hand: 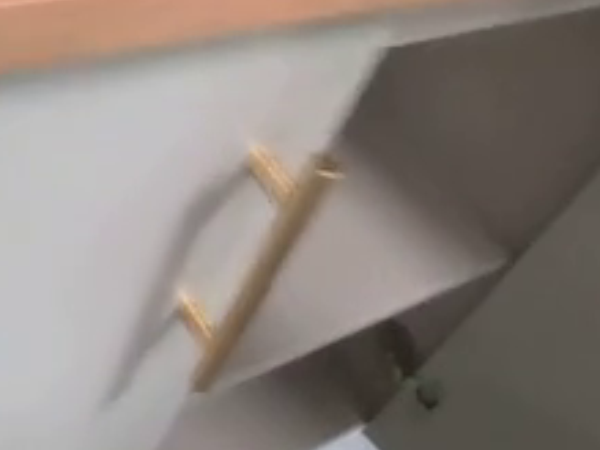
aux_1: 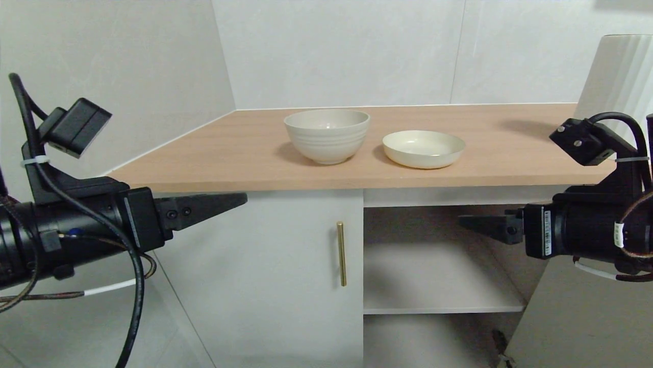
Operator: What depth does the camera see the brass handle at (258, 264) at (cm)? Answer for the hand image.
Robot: 35.2 cm
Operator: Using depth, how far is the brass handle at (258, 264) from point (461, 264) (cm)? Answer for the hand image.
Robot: 42.8 cm
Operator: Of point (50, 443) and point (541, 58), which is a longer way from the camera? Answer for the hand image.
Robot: point (541, 58)
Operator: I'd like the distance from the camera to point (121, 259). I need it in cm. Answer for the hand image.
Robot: 32.7 cm
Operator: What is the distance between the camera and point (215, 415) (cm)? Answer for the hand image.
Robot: 89.2 cm
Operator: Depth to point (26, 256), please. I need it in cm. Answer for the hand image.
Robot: 28.5 cm
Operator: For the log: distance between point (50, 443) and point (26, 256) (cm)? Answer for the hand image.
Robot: 16.8 cm
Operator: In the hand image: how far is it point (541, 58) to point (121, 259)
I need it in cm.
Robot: 47.6 cm
